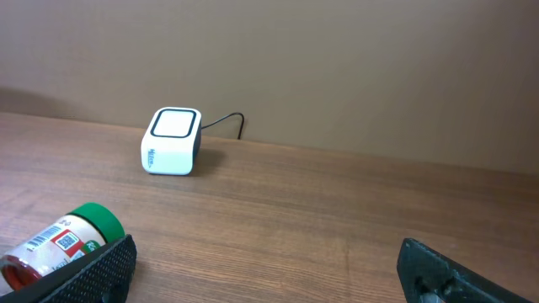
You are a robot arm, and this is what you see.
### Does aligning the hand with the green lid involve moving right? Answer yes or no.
no

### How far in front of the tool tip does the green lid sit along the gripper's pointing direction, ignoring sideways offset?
~161 millimetres

